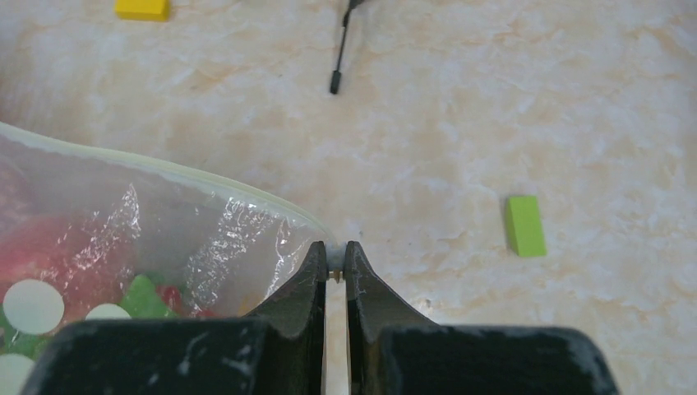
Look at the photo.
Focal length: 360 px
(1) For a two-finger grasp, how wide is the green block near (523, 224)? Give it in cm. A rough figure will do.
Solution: approx. 3 centimetres
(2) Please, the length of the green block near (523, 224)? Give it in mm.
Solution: approx. 54 millimetres
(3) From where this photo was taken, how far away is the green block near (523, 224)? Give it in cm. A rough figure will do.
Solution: approx. 31 centimetres
